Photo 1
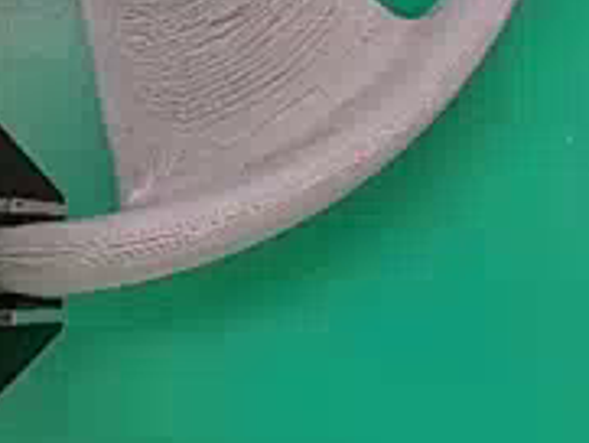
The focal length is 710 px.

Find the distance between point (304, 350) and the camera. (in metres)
About 0.248 m.
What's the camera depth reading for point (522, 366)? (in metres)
About 0.265 m.
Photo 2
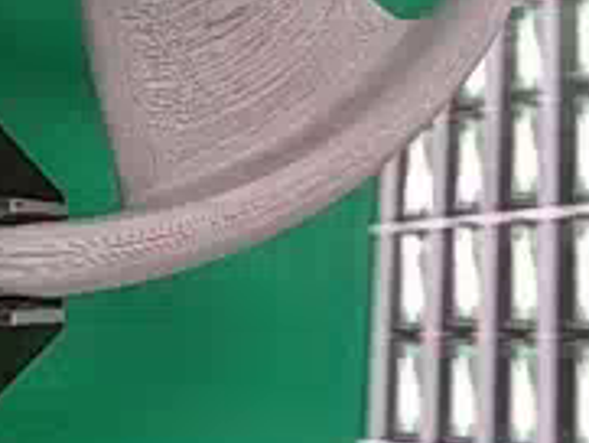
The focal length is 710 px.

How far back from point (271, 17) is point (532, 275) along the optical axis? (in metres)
About 0.283 m.
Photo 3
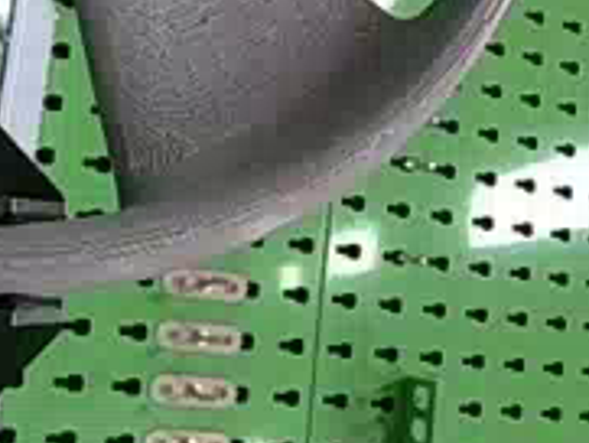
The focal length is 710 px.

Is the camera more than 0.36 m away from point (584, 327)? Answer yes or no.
Yes.
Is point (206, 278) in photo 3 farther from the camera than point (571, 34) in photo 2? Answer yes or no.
Yes.
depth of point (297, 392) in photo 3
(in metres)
About 0.680 m.
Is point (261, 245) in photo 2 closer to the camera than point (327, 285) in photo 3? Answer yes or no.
Yes.
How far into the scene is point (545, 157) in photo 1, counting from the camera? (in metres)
About 0.267 m.
